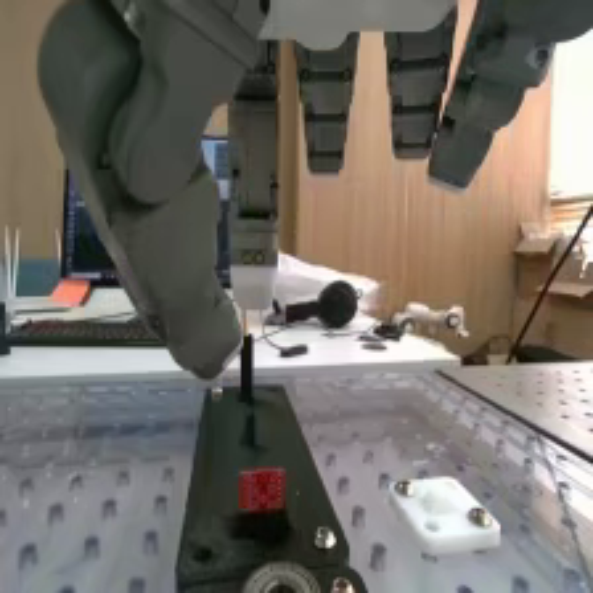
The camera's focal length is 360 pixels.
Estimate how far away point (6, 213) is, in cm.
236.5
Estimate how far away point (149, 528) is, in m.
0.172
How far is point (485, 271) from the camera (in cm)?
300.6
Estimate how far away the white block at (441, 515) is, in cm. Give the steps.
Actual size ≈ 4.1 cm
Edge pixels: (400, 520), (487, 511)
Apparent size = √((487 − 400)² + (520 − 511)²) = 87 px
Distance from the camera = focal length × actual size ÷ apparent size = 360 × 4.1 ÷ 87 = 17.0 cm
